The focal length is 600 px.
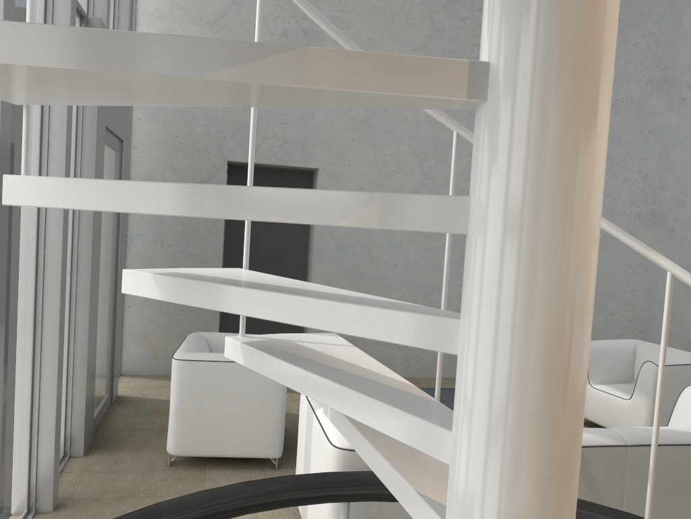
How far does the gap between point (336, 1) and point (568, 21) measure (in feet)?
18.2

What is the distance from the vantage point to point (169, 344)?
5773 mm

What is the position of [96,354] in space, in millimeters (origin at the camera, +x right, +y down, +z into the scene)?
(-1744, 665, 4198)

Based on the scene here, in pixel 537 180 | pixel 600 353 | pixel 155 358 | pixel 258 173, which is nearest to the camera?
pixel 537 180

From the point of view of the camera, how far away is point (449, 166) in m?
6.25

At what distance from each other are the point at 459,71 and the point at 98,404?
4219 mm

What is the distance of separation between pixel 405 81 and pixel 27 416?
111 inches

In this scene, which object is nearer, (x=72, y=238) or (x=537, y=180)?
(x=537, y=180)

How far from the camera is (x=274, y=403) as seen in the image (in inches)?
145

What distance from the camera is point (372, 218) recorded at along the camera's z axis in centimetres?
98

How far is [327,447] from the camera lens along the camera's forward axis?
7.91 ft

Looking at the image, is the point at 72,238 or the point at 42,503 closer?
the point at 42,503

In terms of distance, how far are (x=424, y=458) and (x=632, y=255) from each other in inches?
244

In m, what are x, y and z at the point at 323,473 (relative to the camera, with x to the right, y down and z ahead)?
(-0.07, 0.73, 2.04)

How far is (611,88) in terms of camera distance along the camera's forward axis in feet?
2.89

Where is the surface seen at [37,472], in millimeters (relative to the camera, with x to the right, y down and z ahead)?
(-1550, 1072, 3012)

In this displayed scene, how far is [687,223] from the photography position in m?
6.91

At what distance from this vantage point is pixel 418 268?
6258mm

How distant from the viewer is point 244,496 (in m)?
1.88

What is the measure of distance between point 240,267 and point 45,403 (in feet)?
10.8

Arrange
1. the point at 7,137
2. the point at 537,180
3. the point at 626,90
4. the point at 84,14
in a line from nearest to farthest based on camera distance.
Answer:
the point at 537,180, the point at 7,137, the point at 84,14, the point at 626,90

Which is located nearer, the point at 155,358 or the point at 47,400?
the point at 47,400

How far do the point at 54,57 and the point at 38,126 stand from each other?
2.30m
